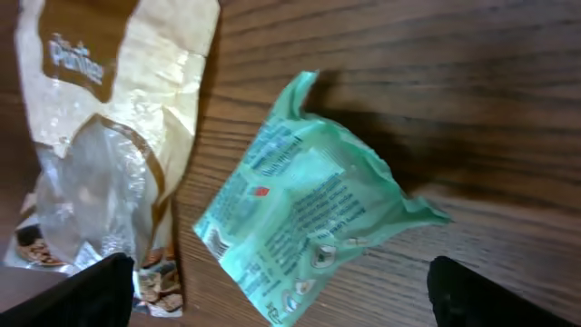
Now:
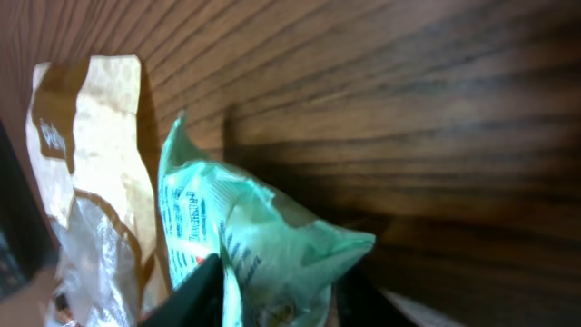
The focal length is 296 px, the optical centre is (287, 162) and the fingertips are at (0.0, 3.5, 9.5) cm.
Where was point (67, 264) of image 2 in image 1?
[51, 198]
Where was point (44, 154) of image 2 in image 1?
[45, 73]
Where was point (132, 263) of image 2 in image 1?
[152, 202]
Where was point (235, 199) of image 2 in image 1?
[352, 160]
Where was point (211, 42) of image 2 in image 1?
[322, 10]
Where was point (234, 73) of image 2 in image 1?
[339, 44]
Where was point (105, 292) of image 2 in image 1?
[111, 227]
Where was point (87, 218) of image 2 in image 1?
[114, 150]
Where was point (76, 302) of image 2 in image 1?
[56, 237]
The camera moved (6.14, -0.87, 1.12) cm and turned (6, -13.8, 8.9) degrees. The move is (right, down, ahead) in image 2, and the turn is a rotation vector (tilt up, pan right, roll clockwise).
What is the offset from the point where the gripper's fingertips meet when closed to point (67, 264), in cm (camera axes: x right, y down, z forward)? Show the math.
Match in image 1: (51, 198)
Lens distortion: small
Corrected for the turn = (51, 198) rotated by (-6, 13.8, -8.9) degrees = (156, 250)
Shift in x = 156 - 67 = 89 px
Pixels from centre = 156 - 287 = -131 px
Depth = (focal length × move right - pixels from centre × move ahead) / shift = (296 × 6.14 - (-131) × 1.12) / 89 = (1817.44 - (-146.72)) / 89 = 1964.16 / 89 = 22.1 cm
Right of the camera ≈ -16.7 cm
Down from the camera ≈ 7.8 cm
From the fingertips = (right, down, depth) - fingertips = (-16.7, 7.8, 22.1) - (0.0, 3.5, 9.5) = (-16.7, 4.3, 12.6) cm
Between the fingers? no
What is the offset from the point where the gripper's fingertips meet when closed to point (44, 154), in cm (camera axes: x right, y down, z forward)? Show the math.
Match in image 1: (45, 73)
Lens distortion: small
Corrected for the turn = (45, 73) rotated by (-6, 13.8, -8.9) degrees = (142, 143)
Shift in x = 142 - 44 = 98 px
Pixels from centre = 142 - 287 = -145 px
Depth = (focal length × move right - pixels from centre × move ahead) / shift = (296 × 6.14 - (-145) × 1.12) / 98 = (1817.44 - (-162.4)) / 98 = 1979.84 / 98 = 20.2 cm
Right of the camera ≈ -16.9 cm
Down from the camera ≈ -0.5 cm
From the fingertips = (right, down, depth) - fingertips = (-16.9, -0.5, 20.2) - (0.0, 3.5, 9.5) = (-16.9, -4.0, 10.7) cm
Between the fingers? no
